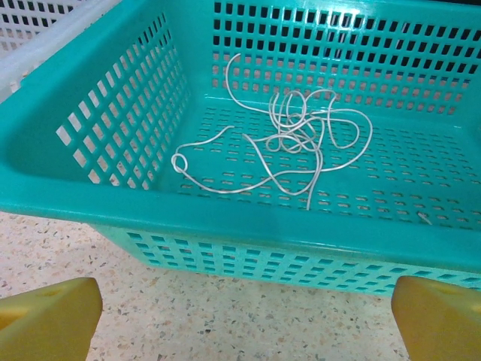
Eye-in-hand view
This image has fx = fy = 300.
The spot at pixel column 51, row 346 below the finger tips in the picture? Yes.
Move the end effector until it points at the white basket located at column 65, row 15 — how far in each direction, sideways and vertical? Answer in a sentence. Pointing the fingers straight at the white basket located at column 65, row 15 calls for a shift of 11.0 centimeters left and 8.6 centimeters up.
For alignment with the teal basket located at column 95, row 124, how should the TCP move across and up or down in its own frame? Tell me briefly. You'd move 8.0 centimeters left and 3.1 centimeters up.
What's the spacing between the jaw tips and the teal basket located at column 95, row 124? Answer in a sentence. Right now, the teal basket located at column 95, row 124 is 12.2 centimeters from the gripper tips.
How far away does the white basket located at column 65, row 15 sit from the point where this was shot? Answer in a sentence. The z-distance from the camera to the white basket located at column 65, row 15 is 17.9 centimeters.
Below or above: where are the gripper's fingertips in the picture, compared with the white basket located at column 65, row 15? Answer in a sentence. The gripper's fingertips appear below the white basket located at column 65, row 15 in the picture.
